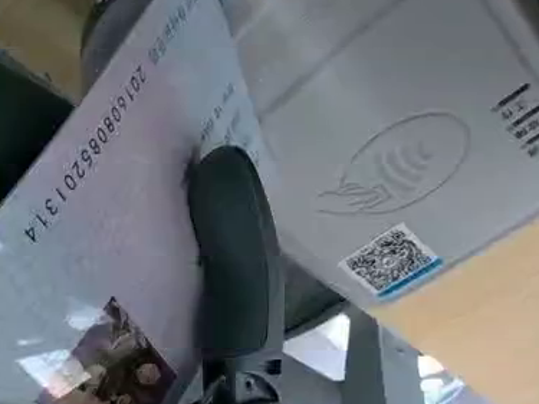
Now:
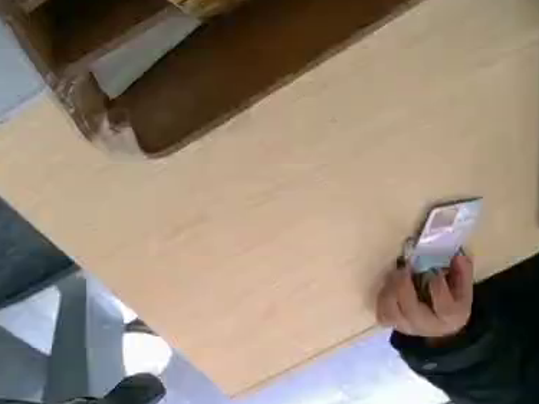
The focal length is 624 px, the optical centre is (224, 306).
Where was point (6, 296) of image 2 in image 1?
[294, 327]
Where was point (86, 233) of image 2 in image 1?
[508, 364]
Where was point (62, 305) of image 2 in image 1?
[351, 334]
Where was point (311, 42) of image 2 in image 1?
out of view
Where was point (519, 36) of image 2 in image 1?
out of view
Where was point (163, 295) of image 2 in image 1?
out of view
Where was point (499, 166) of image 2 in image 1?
out of view
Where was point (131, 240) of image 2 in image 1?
out of view
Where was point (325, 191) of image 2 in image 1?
out of view
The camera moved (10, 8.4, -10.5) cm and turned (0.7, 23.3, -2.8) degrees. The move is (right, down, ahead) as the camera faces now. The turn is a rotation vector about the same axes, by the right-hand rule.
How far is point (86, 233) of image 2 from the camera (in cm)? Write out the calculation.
In image 1: (508, 364)
Lens distortion: small
With the camera's turn undone = (508, 364) rotated by (-0.7, -23.3, 2.8) degrees = (234, 373)
Shift in x = 234 - 86 = 148 px
Pixels from centre = 234 - 224 = 10 px
Depth = (focal length × move right - pixels from centre × move ahead) / shift = (624 × 10 - 10 × (-10.5)) / 148 = (6240 - (-105)) / 148 = 6345 / 148 = 42.9 cm
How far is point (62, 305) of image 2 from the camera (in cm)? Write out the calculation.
In image 1: (351, 334)
Lens distortion: small
With the camera's turn undone = (351, 334) rotated by (-0.7, -23.3, 2.8) degrees = (92, 342)
Shift in y = 342 - 305 = 37 px
Pixels from centre = 342 - 306 = 36 px
Depth = (focal length × move down - pixels from centre × move ahead) / shift = (624 × 8.4 - 36 × (-10.5)) / 37 = (5241.6 - (-378)) / 37 = 5619.6 / 37 = 151.9 cm
